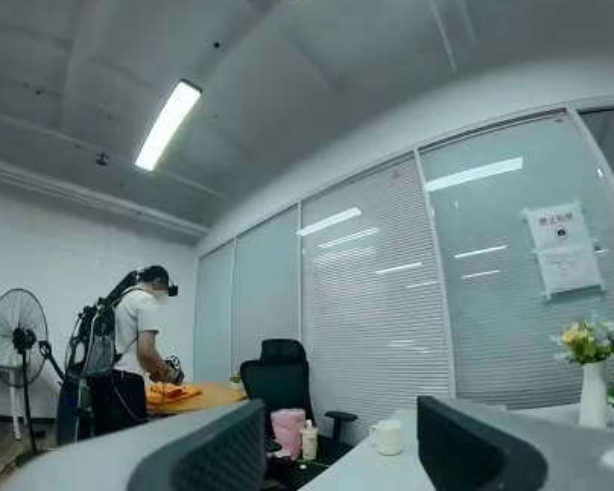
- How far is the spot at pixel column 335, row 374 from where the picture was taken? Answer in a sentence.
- Relative to the camera, the spot at pixel column 335, row 374 sits at a depth of 137.7 centimeters.
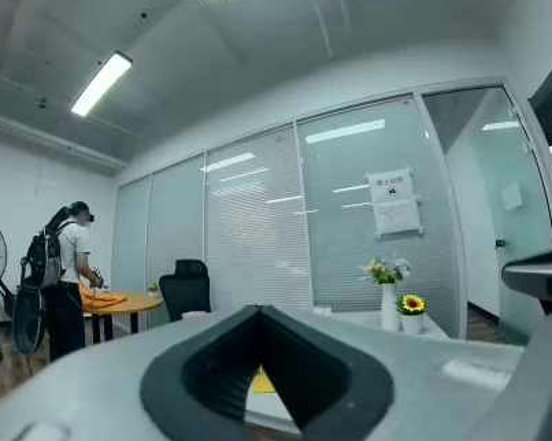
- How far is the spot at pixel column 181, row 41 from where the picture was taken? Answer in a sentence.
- Relative to the camera, the spot at pixel column 181, row 41 sits at a depth of 176.7 centimeters.
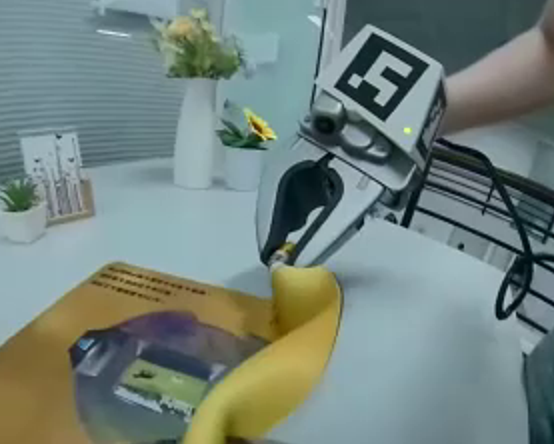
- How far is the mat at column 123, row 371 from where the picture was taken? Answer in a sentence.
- Relative to the camera, the mat at column 123, row 371 sits at a depth of 17.1 centimeters.
